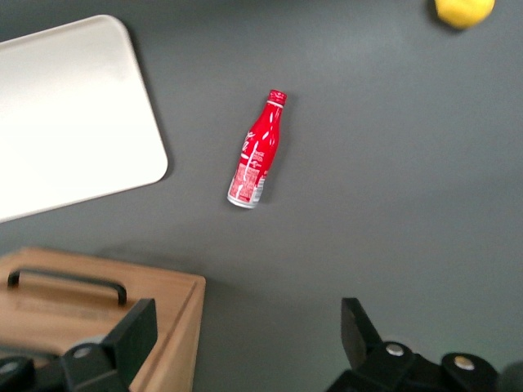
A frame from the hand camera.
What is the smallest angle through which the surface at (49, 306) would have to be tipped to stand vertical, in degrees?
1°

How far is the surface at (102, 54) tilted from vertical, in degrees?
90°

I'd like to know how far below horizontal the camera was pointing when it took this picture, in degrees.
78°

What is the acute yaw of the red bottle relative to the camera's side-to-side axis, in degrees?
71°

